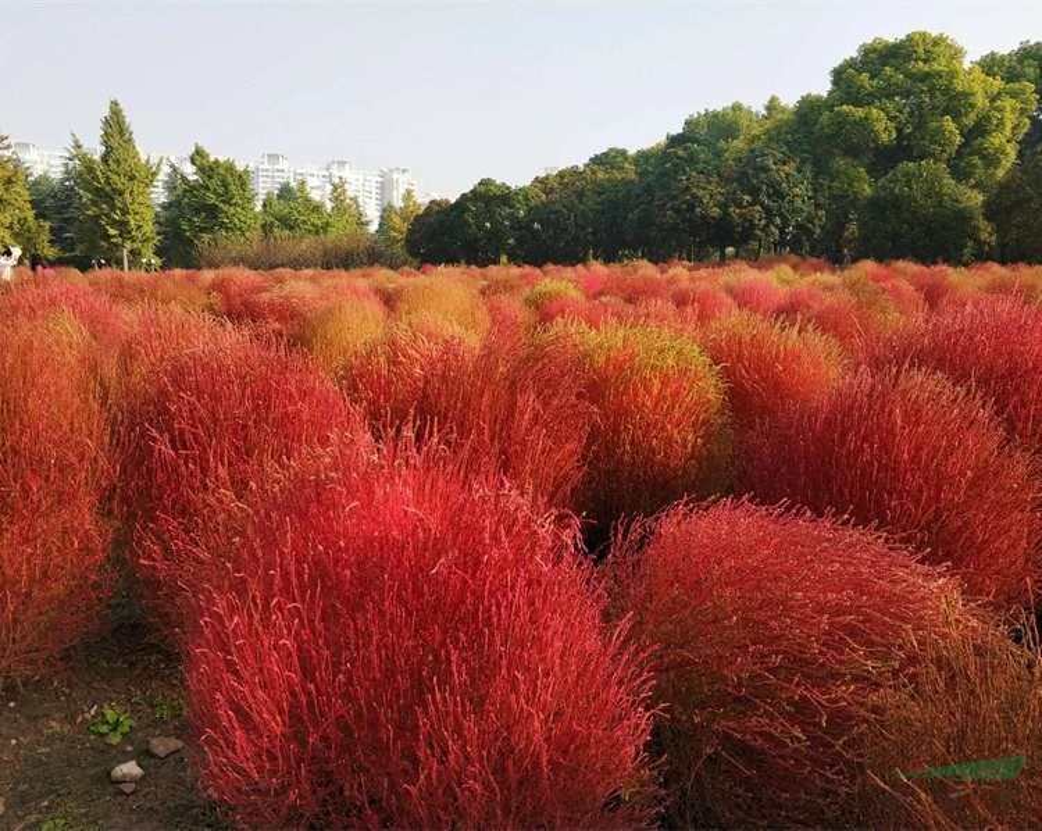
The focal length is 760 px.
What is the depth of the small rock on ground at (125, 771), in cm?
287.5
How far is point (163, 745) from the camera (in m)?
3.05
